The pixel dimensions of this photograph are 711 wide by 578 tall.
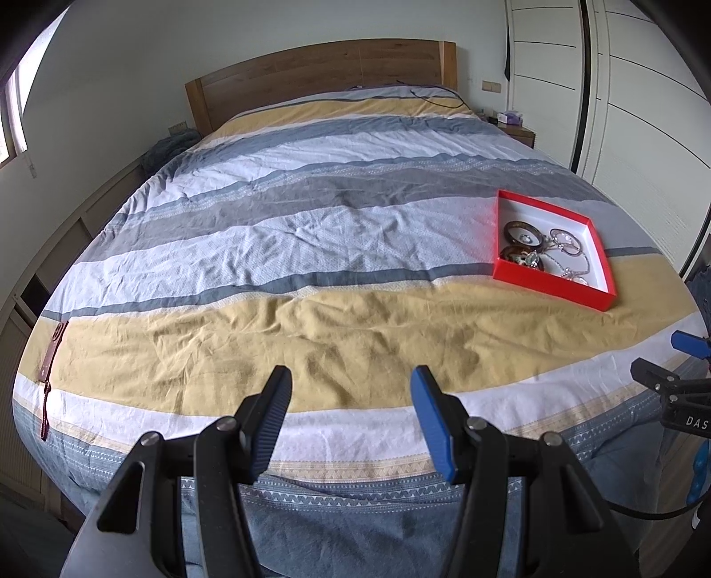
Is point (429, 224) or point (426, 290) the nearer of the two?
point (426, 290)

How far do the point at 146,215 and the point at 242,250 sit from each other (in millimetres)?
532

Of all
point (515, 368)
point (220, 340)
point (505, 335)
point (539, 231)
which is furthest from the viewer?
point (539, 231)

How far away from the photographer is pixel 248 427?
73 millimetres

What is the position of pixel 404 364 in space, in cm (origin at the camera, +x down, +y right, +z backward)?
(6.6, 5.4, -26.8)

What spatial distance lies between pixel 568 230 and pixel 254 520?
2.074 ft

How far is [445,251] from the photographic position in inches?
15.11

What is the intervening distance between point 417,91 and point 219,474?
5.832ft

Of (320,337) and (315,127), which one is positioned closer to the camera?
(320,337)

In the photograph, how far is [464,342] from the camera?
0.281m

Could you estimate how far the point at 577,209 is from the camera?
16.88 inches

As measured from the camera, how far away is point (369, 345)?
0.285m

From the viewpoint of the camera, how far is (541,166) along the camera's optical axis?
598 millimetres

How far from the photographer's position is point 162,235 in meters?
0.530

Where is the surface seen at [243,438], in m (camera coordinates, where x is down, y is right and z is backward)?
(0.041, -0.032, -0.069)

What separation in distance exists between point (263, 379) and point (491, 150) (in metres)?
0.914

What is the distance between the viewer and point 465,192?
0.493 m

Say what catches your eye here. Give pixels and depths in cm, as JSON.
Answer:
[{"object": "red box", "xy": [544, 282], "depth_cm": 30.1}]
